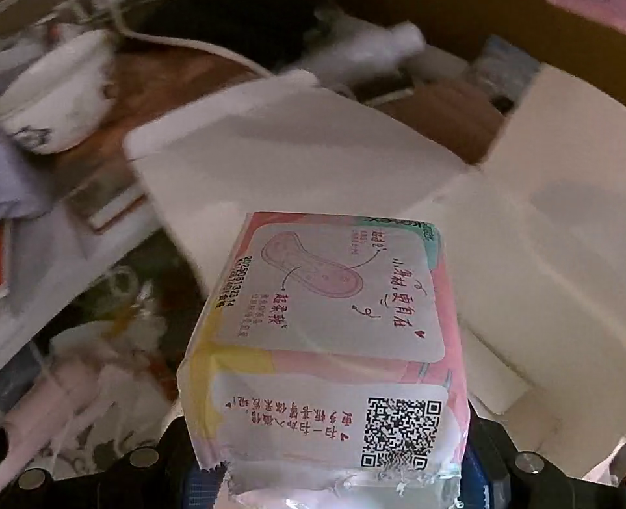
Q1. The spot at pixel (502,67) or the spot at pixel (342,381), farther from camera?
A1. spot at pixel (502,67)

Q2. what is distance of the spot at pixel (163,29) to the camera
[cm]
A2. 32.4

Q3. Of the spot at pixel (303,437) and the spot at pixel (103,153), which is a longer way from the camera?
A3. spot at pixel (103,153)

